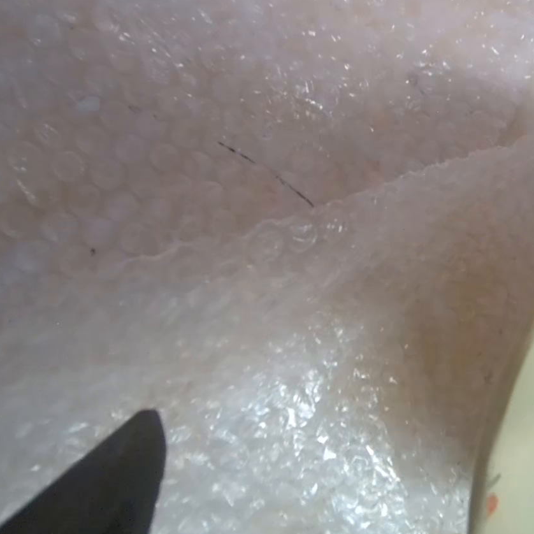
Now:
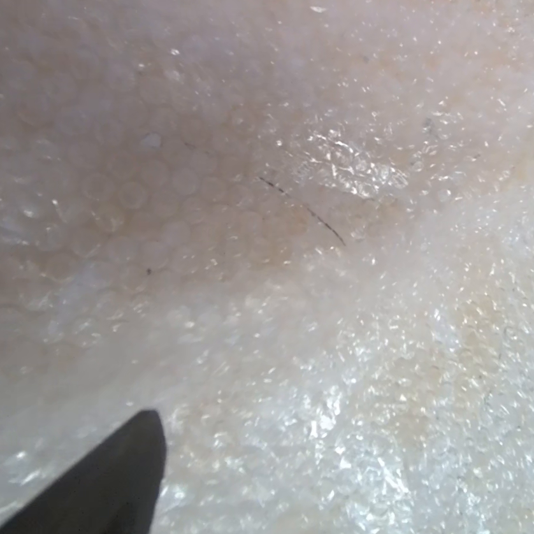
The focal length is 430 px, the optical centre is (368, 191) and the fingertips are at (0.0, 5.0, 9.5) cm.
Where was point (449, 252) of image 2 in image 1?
[438, 218]
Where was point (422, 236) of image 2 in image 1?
[408, 201]
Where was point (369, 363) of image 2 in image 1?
[352, 344]
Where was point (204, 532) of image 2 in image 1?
out of view
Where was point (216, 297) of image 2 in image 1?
[171, 278]
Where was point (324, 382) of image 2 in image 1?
[299, 367]
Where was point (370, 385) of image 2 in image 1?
[354, 368]
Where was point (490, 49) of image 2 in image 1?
out of view
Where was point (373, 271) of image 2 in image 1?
[352, 241]
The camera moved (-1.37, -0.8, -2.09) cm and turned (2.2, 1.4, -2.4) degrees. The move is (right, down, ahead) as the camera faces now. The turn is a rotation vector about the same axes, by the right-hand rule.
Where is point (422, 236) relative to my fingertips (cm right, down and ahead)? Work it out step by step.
In image 1: (408, 201)
Lens distortion: small
Without the rotation = (408, 201) rotated by (-2.2, -1.4, 2.4) degrees = (397, 219)
Parallax in x = 397 - 422 = -25 px
Pixels from centre = 397 - 368 = 29 px
Depth = (focal length * move right - pixels from centre * move ahead) / parallax = (430 * (-1.37) - 29 * (-2.09)) / (-25) = (-589.1 - (-60.61)) / (-25) = -528.49 / (-25) = 21.1 cm
Right of the camera ≈ 2.7 cm
Down from the camera ≈ 2.0 cm
Offset = (right, down, depth) - fingertips = (2.7, 2.0, 21.1) - (0.0, 5.0, 9.5) = (2.7, -3.0, 11.6) cm
Would closing now pinch that exact spot? no
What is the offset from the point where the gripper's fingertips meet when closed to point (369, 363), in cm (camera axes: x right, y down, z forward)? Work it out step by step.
In image 1: (352, 344)
Lens distortion: small
Without the rotation = (352, 344) rotated by (-2.2, -1.4, 2.4) degrees = (334, 362)
Parallax in x = 334 - 369 = -35 px
Pixels from centre = 334 - 368 = -34 px
Depth = (focal length * move right - pixels from centre * move ahead) / parallax = (430 * (-1.37) - (-34) * (-2.09)) / (-35) = (-589.1 - 71.06) / (-35) = -660.16 / (-35) = 18.9 cm
Right of the camera ≈ 0.1 cm
Down from the camera ≈ 7.1 cm
Offset = (right, down, depth) - fingertips = (0.1, 7.1, 18.9) - (0.0, 5.0, 9.5) = (0.1, 2.1, 9.4) cm
Would closing now pinch that exact spot? no
